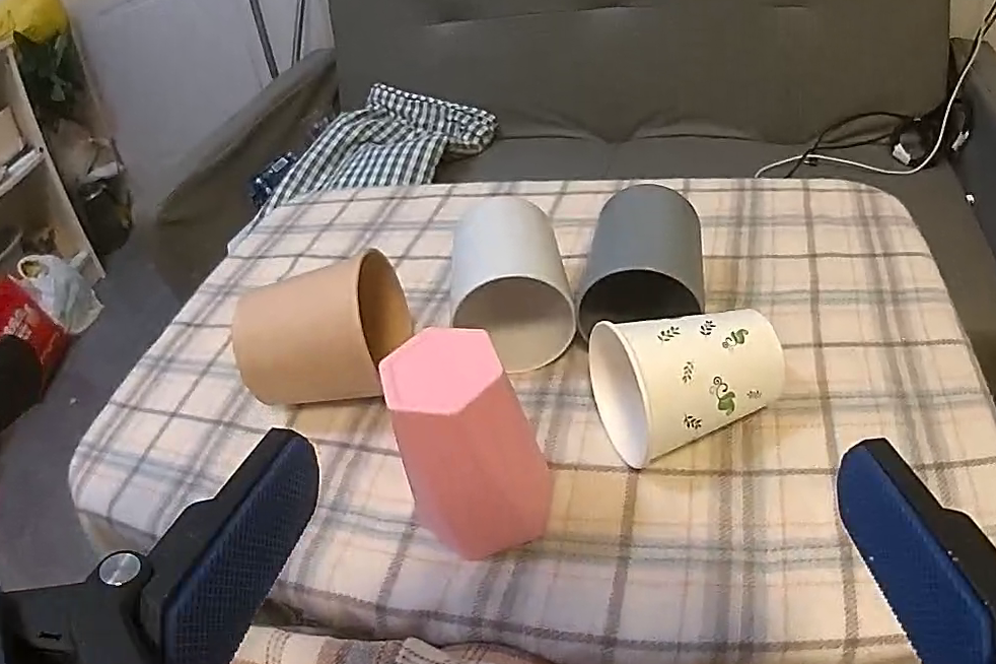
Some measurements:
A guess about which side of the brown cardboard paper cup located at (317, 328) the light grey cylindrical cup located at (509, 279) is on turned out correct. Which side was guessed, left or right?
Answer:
right
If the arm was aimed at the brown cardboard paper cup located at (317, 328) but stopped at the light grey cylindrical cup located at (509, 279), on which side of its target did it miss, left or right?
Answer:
right
